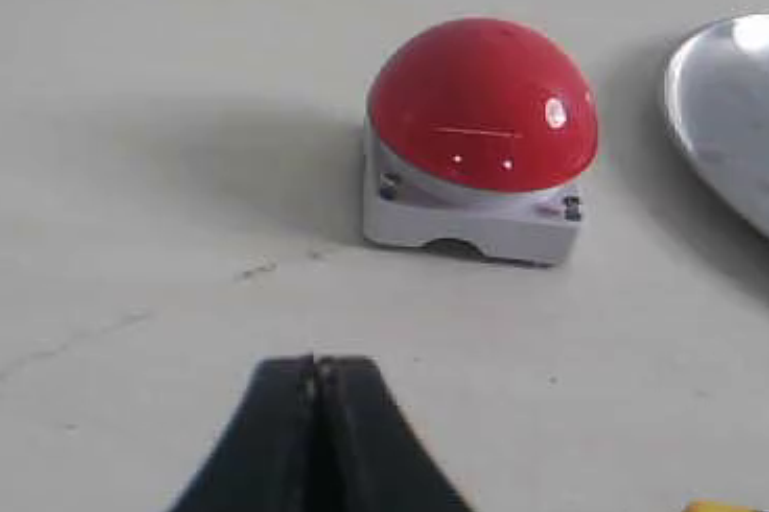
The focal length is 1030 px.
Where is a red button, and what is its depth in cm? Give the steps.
Location: (481, 107)
Endpoints: (365, 123), (595, 152)
Apparent span = √((595 - 365)² + (152 - 123)²) = 232 px
Real span ≈ 8.9 cm
Depth = focal length × real span / apparent span = 1030 × 8.9 / 232 = 39.5 cm
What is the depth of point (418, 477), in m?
0.088
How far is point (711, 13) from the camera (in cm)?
60.3
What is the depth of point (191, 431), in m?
0.325
